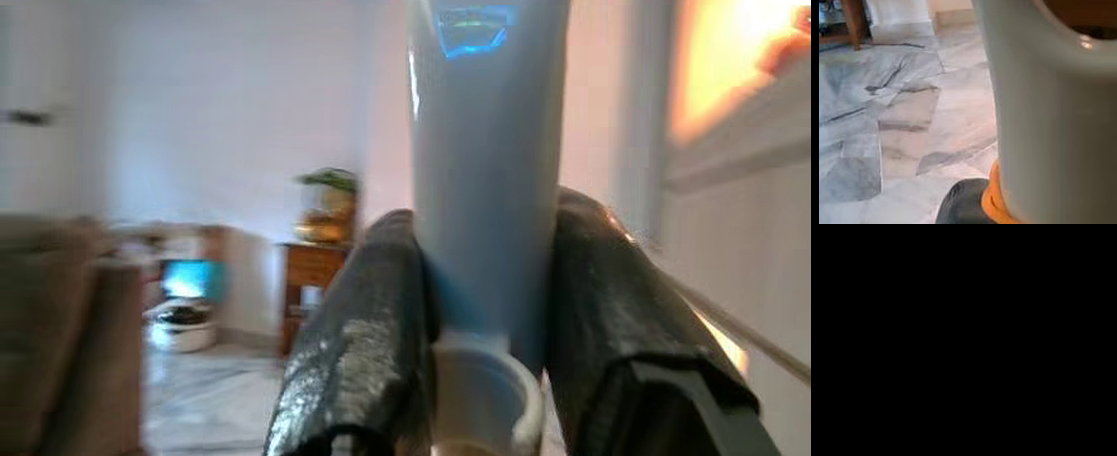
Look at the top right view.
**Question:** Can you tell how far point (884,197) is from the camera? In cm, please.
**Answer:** 137

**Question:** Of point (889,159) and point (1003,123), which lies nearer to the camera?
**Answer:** point (1003,123)

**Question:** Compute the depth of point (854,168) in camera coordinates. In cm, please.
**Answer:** 154

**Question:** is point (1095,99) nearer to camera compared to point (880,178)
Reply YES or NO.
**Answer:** YES.

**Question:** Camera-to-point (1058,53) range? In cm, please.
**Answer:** 7

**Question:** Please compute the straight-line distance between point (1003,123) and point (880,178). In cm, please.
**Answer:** 144

